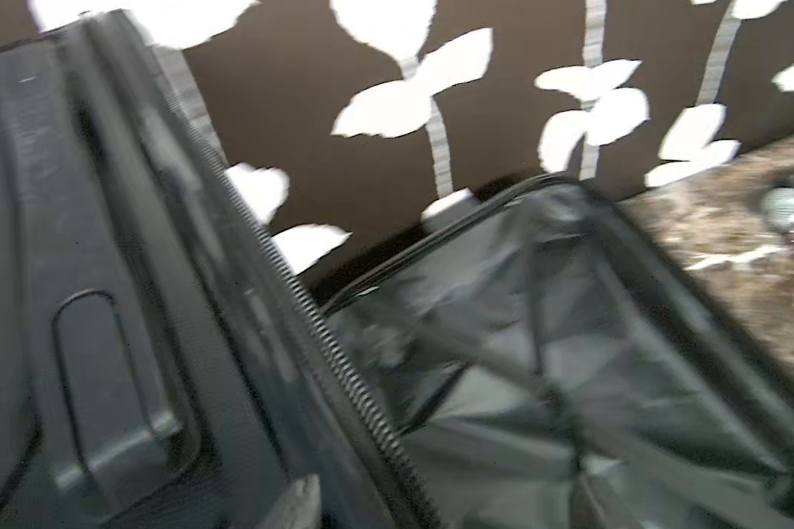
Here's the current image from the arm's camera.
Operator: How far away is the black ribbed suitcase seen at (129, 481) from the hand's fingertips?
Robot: About 0.072 meters.
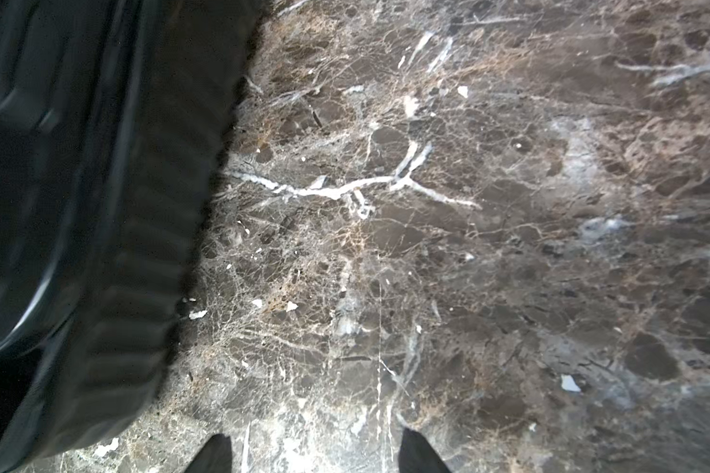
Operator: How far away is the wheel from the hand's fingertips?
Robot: About 0.155 meters.
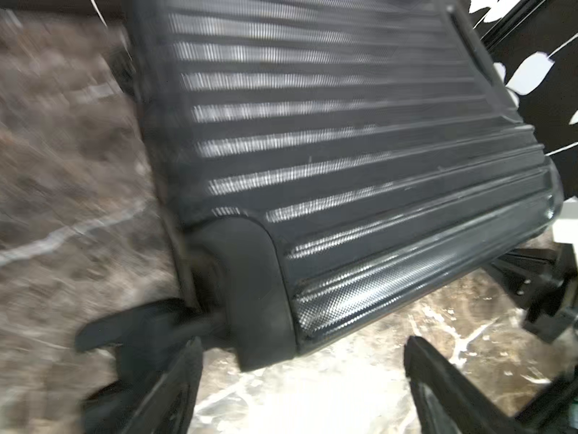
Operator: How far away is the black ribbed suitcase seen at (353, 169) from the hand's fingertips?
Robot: About 0.104 meters.
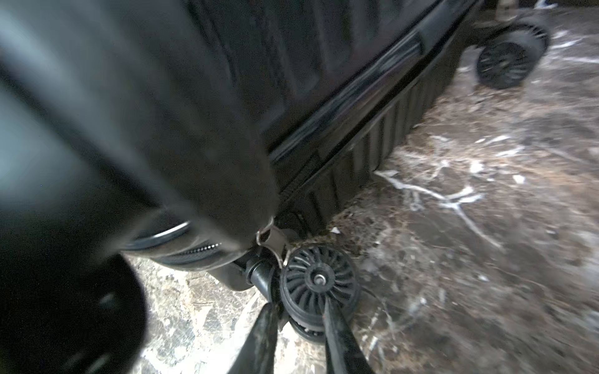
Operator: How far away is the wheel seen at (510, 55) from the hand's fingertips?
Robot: About 0.316 meters.
